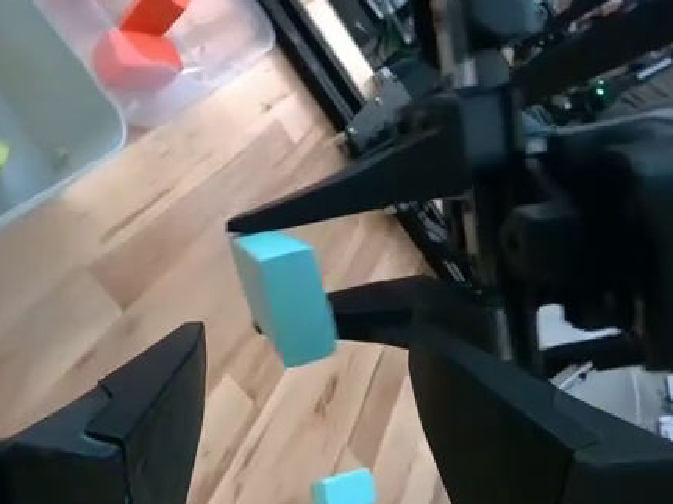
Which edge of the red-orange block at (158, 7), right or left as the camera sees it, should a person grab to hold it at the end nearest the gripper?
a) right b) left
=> a)
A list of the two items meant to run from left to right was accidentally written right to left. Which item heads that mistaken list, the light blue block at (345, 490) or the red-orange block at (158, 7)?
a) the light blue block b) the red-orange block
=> a)
